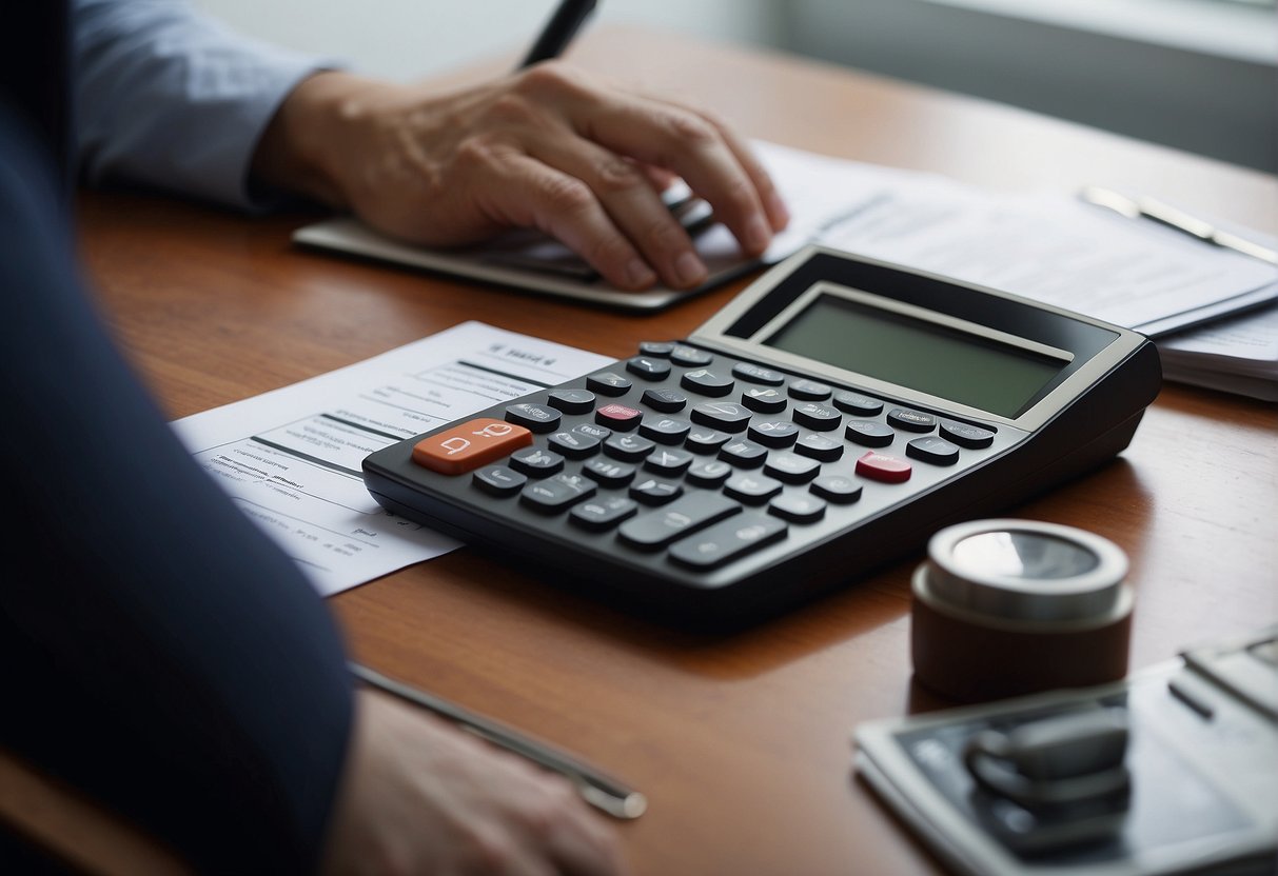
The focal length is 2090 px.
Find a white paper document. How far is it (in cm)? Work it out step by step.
Pixel: (349, 425)
Opposite edges: (241, 505), (591, 353)
Size in pixels = √((591 - 241)² + (505 - 353)²) = 382 px
True size ≈ 10.4 cm
Depth = focal length · true size / size in pixels = 2090 · 10.4 / 382 = 56.9 cm
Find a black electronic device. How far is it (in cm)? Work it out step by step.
Pixel: (780, 438)
Opposite edges: (390, 509), (1157, 361)
Size in pixels = √((1157 - 390)² + (509 - 361)²) = 781 px
True size ≈ 19.5 cm
Depth = focal length · true size / size in pixels = 2090 · 19.5 / 781 = 52.2 cm
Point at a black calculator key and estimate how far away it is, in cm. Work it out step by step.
Pixel: (677, 520)
Opposite edges: (623, 538), (735, 502)
Size in pixels = √((735 - 623)² + (538 - 502)²) = 118 px
True size ≈ 2.7 cm
Depth = focal length · true size / size in pixels = 2090 · 2.7 / 118 = 47.8 cm
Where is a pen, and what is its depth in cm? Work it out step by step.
Pixel: (522, 745)
Opposite edges: (348, 664), (644, 810)
Size in pixels = √((644 - 348)² + (810 - 664)²) = 330 px
True size ≈ 6.9 cm
Depth = focal length · true size / size in pixels = 2090 · 6.9 / 330 = 43.7 cm
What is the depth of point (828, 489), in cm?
49.5
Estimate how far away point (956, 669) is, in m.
0.445
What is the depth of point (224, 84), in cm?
77.9
